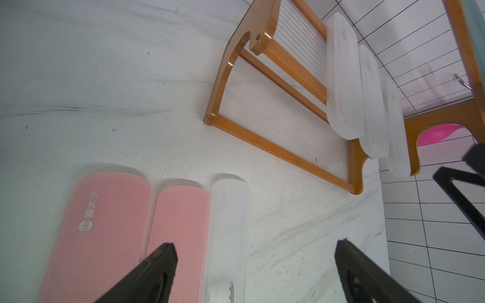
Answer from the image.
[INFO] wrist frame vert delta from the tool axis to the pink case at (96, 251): 9.2 centimeters down.
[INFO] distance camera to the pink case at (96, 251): 19.1 centimeters.
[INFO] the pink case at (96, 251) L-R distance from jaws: 17.2 centimeters left.
